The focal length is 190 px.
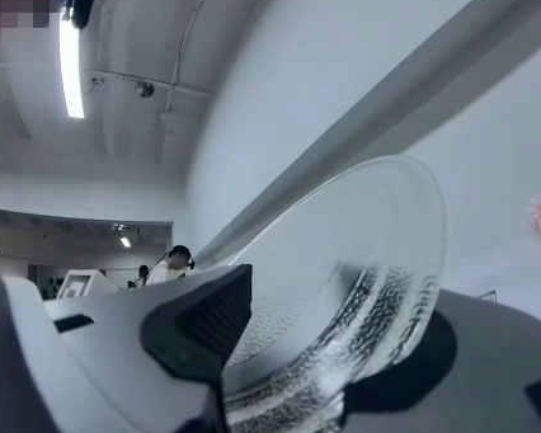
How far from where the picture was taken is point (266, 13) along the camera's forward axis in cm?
92.5

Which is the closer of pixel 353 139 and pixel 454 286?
pixel 454 286

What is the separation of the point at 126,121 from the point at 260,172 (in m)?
2.58

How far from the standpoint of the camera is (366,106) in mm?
490

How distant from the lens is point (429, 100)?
15.80 inches

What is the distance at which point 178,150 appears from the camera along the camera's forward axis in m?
2.85

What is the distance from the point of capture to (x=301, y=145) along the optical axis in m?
0.70

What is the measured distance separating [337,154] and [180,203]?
3.00 metres

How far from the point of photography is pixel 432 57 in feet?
1.00

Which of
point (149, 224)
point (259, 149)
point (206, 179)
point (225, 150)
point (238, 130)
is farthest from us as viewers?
point (149, 224)

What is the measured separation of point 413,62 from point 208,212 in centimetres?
182.3

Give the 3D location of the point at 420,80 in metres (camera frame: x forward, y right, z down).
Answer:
(0.389, 0.466, -0.410)

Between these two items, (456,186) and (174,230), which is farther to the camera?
(174,230)

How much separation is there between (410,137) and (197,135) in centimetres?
251.4

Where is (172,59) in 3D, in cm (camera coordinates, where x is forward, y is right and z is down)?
(148.0, -108.1, -154.6)

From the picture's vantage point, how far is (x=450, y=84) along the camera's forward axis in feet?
1.10

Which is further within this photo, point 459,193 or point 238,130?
point 238,130

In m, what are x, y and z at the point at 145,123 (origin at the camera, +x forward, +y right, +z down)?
(2.342, -1.844, -1.242)

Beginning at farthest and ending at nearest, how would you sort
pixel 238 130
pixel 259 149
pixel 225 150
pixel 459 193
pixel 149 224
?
1. pixel 149 224
2. pixel 225 150
3. pixel 238 130
4. pixel 259 149
5. pixel 459 193

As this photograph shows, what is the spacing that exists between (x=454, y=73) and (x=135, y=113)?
3168mm

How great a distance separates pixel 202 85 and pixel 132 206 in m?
2.12

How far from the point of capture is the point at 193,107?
82.17 inches

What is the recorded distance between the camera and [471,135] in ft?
1.06
